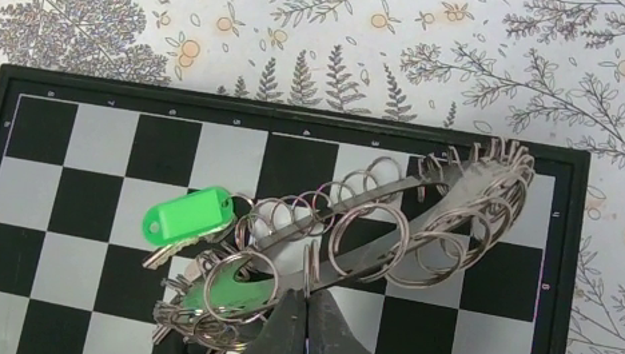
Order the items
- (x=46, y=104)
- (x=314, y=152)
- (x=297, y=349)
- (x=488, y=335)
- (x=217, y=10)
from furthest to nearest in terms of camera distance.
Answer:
(x=217, y=10) → (x=46, y=104) → (x=314, y=152) → (x=488, y=335) → (x=297, y=349)

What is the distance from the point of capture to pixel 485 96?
317 mm

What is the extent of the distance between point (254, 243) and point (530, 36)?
0.187 meters

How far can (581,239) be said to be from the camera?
29.3 cm

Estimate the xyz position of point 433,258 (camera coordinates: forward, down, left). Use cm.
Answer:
(27.7, 4.0, -5.8)

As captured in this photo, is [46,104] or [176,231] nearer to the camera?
[176,231]

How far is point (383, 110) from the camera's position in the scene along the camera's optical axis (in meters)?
0.320

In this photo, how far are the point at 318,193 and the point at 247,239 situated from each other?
0.042 m

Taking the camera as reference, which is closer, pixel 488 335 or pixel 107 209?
pixel 488 335

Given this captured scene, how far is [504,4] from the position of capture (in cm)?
32.8

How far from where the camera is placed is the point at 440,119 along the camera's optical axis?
1.037 ft

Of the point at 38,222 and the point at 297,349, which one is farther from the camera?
the point at 38,222

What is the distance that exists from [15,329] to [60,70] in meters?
0.152

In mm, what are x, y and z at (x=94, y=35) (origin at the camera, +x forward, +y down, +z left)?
(349, -83, 129)

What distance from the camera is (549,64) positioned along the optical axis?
0.317 m

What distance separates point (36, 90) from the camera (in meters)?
0.321

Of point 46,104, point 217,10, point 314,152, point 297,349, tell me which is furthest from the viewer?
point 217,10

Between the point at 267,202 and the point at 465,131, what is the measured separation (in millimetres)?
113

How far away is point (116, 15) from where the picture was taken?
1.150ft

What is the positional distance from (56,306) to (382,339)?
0.167 meters

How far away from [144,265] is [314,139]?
0.351 ft

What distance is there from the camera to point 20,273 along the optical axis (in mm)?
297

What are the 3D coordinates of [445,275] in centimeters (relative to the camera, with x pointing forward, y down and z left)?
(26.6, 4.6, -6.2)
